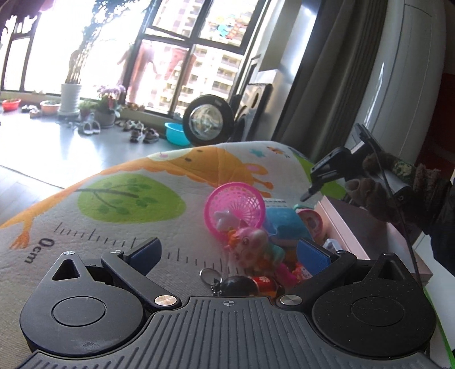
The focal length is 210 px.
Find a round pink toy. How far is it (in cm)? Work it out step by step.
Pixel: (236, 205)
Opposite edges: (204, 219), (262, 198)
Span in the image = √((262 - 204)² + (219 - 198)²) = 62 px
Real span ≈ 8.4 cm
Depth = focal length × real span / span in the image = 210 × 8.4 / 62 = 28.5 cm
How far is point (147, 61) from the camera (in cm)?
217.7
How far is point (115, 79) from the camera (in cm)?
215.9
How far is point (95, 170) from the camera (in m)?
1.289
